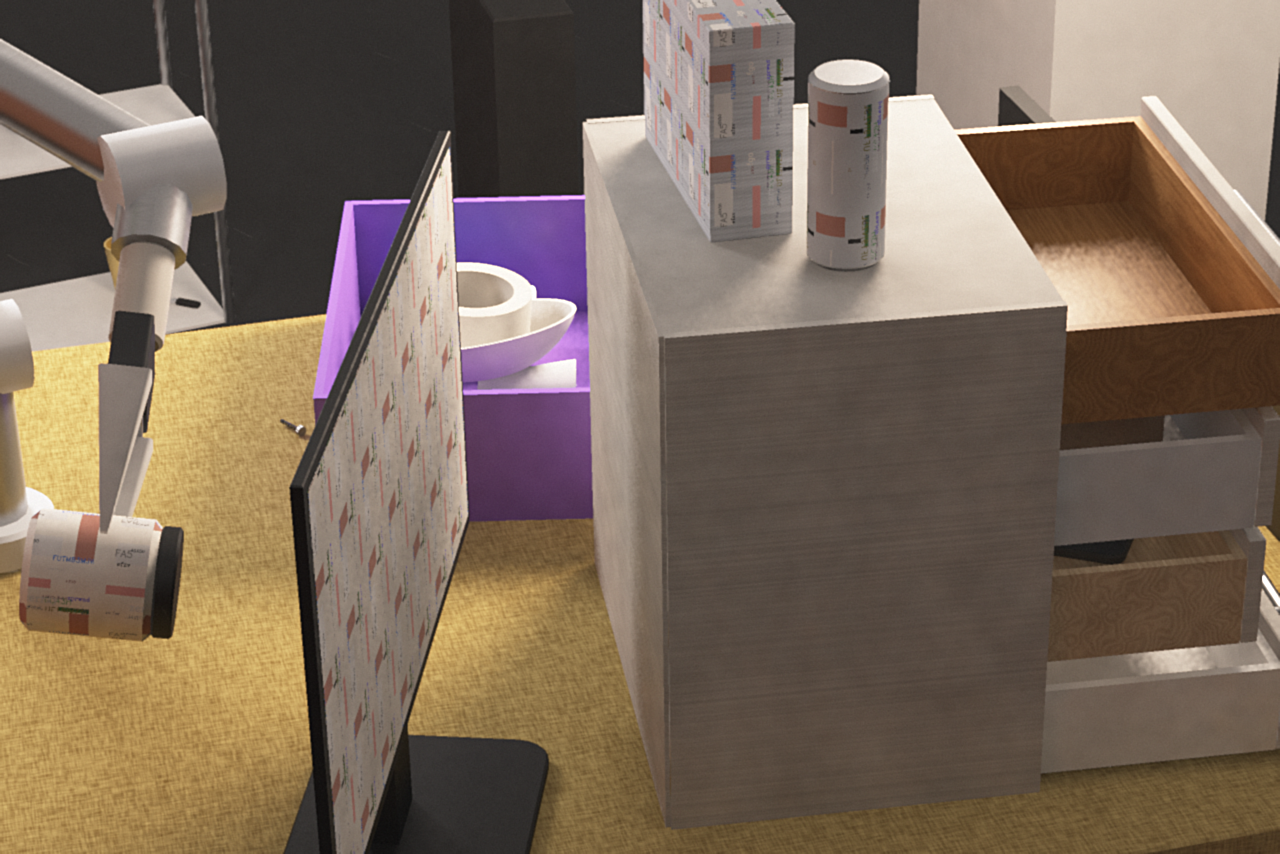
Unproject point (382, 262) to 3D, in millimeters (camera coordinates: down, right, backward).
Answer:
(-156, -244, -2775)

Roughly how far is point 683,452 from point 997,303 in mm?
228

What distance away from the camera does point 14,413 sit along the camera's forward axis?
237.4cm

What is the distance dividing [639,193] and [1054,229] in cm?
35.5

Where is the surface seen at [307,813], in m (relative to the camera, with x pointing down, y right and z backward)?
(0.274, -0.235, -2.076)

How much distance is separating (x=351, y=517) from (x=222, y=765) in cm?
43.6

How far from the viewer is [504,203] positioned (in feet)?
9.021

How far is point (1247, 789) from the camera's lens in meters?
2.101

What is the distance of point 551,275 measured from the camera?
278.6 centimetres

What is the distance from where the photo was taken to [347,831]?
1.800 m

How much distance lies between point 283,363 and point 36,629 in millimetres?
698

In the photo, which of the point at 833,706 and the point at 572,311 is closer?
the point at 833,706

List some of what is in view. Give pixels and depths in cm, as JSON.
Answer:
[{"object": "can", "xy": [847, 165], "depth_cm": 193.1}]

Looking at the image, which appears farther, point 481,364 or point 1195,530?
point 481,364

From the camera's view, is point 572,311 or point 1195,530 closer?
point 1195,530

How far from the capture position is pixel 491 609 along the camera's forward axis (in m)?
2.334

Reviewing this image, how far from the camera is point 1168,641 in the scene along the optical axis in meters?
2.073

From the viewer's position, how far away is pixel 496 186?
4.677 metres
